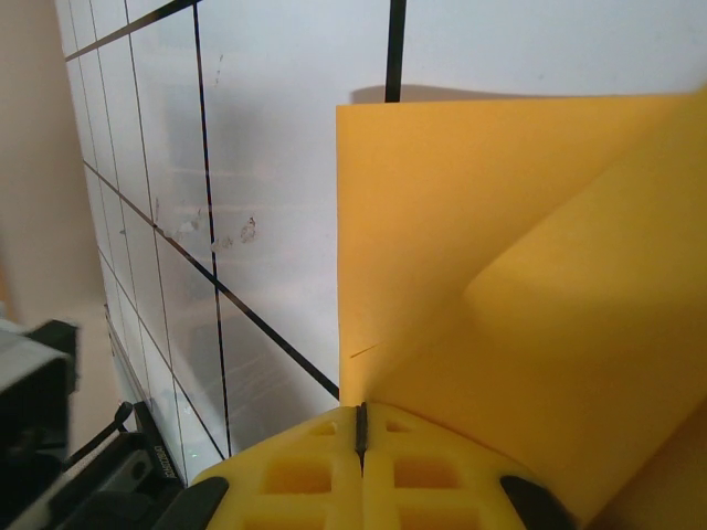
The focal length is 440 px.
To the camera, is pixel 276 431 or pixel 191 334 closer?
pixel 276 431

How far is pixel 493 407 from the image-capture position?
68mm

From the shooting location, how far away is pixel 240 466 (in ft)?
0.22

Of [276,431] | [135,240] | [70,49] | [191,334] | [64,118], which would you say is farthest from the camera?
[64,118]

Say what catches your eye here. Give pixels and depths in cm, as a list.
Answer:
- paper [519, 253]: 6.0 cm

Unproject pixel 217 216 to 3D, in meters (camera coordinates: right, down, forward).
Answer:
(-0.050, -0.019, 0.160)

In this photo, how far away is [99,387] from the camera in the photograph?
0.61 meters

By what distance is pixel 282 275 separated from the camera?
0.12m

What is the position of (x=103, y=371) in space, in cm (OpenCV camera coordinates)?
(-35.1, 14.3, 60.8)

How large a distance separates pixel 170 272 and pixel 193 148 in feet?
0.30

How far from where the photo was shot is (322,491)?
6.6 centimetres

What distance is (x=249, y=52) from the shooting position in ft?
0.38

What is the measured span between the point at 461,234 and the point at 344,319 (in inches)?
1.57

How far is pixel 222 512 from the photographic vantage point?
56mm

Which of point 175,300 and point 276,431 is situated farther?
point 175,300

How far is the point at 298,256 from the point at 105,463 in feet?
0.35

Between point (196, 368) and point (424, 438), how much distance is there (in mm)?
185

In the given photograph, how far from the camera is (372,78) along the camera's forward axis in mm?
80
